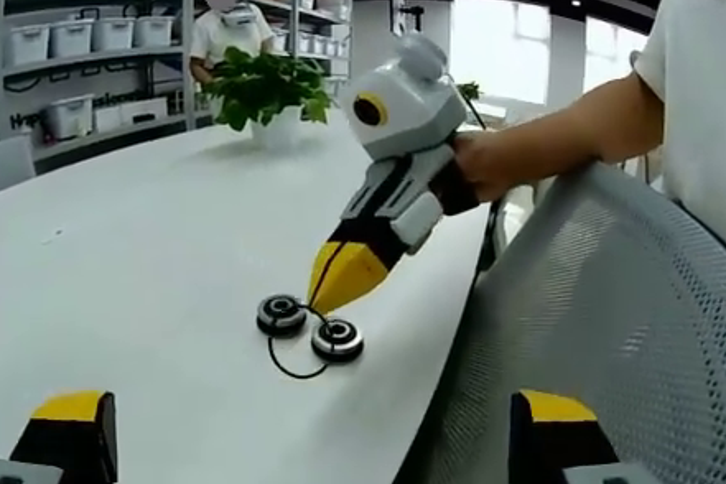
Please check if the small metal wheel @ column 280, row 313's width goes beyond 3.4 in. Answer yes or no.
no

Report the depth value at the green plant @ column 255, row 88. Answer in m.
Close to 0.854 m.

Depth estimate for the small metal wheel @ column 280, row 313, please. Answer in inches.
Looks like 11.6 in.

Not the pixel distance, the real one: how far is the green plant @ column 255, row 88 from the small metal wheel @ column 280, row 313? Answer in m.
0.744 m or so.

